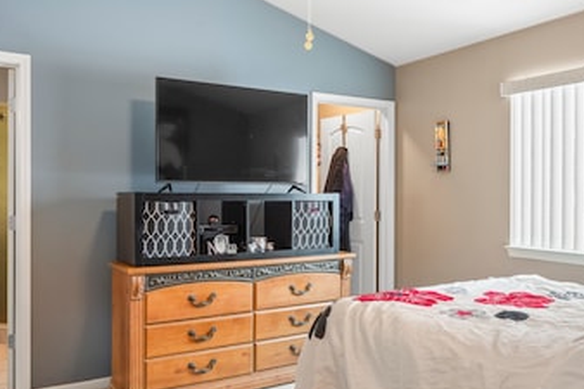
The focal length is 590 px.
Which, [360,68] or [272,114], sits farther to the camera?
[360,68]

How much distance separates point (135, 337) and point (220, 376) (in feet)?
2.03

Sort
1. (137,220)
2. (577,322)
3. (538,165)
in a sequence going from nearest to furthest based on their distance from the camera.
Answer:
(577,322) → (137,220) → (538,165)

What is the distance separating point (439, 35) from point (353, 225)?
6.05 feet

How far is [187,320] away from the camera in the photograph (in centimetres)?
349

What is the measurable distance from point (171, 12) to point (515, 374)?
133 inches

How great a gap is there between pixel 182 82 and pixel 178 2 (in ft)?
2.53

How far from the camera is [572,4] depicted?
3817 millimetres

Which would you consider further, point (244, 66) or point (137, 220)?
point (244, 66)

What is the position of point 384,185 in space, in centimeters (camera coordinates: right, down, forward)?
(82, -7, 525)

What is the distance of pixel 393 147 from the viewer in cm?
524

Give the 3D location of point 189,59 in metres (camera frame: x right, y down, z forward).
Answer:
(-0.73, -0.94, 4.27)

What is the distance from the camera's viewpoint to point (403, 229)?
202 inches

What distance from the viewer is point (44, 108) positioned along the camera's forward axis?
3722mm

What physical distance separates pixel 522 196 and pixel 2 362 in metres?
4.15

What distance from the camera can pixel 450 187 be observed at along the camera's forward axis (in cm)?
473

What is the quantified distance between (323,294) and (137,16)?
2271 mm

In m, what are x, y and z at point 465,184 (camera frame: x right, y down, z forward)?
(1.35, -0.07, 4.60)

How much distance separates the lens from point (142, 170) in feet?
13.3

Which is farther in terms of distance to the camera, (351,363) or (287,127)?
(287,127)

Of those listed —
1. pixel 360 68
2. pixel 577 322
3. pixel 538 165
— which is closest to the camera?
pixel 577 322

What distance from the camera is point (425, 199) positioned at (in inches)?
194

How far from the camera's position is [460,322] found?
2.22 m
